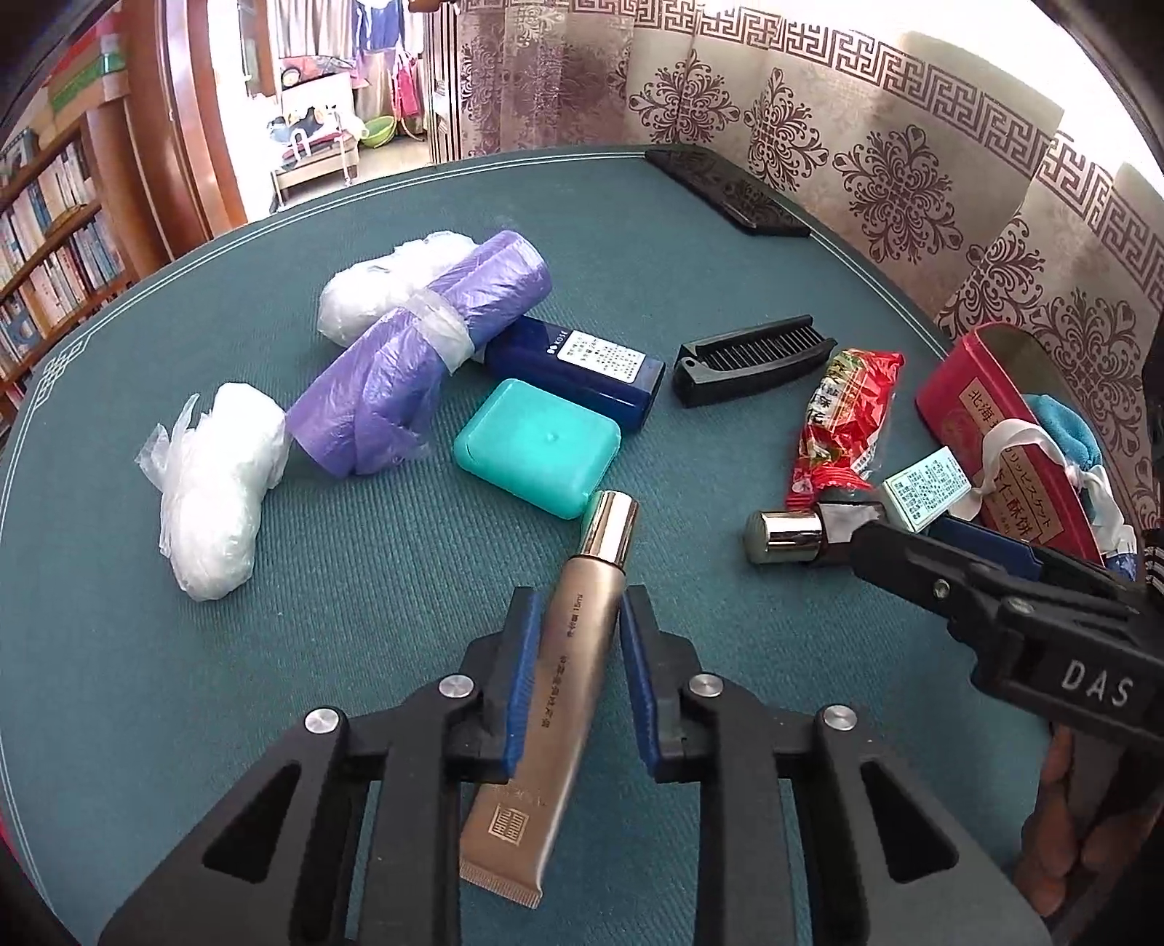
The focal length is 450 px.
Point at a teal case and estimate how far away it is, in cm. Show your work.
Pixel: (538, 448)
Edge pixels: (476, 413), (602, 477)
Size in pixels = √((602 − 476)² + (477 − 413)²) = 141 px
True size ≈ 4.9 cm
Depth = focal length × true size ÷ size in pixels = 450 × 4.9 ÷ 141 = 15.6 cm
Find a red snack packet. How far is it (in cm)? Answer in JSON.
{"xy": [844, 422], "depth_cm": 15.6}
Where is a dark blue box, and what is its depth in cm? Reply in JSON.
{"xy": [582, 367], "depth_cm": 16.0}
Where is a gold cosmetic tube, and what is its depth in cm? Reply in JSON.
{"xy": [560, 677], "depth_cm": 11.1}
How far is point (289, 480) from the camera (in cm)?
15.0
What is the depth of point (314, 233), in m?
0.245
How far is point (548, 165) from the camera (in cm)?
31.5
